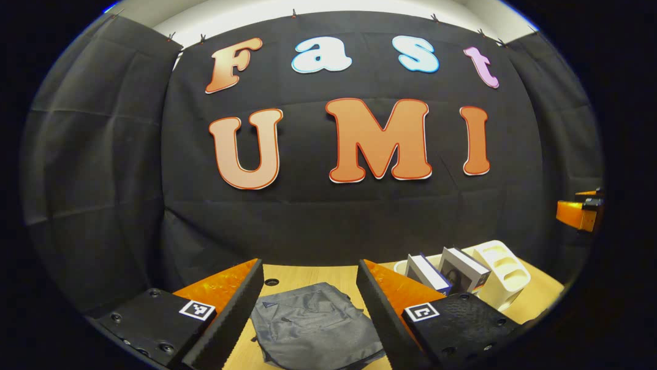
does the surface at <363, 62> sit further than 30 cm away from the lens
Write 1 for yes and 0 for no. 1
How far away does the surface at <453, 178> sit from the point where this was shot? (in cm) It's 66.2 cm away.
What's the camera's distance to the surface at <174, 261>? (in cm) Estimated at 68.0 cm.
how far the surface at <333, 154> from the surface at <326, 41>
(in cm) I'd say 56.5 cm.
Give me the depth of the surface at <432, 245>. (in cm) Close to 71.7 cm.
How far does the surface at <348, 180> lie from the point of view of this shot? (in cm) 67.9 cm.
